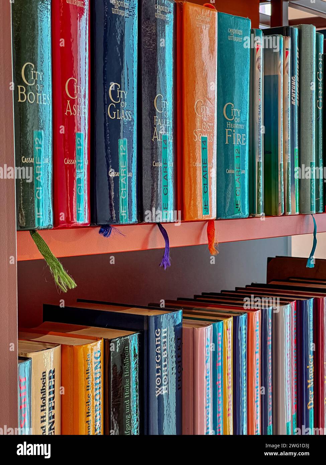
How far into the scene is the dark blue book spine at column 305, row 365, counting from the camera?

106.9 centimetres.

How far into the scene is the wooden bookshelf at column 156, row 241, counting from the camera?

83.0 centimetres.

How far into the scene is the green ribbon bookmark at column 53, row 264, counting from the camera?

72.0 centimetres.

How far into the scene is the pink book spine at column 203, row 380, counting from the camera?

89.2 centimetres.

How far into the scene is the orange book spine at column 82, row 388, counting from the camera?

78.6 centimetres.

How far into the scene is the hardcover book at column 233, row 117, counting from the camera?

89.6 centimetres.

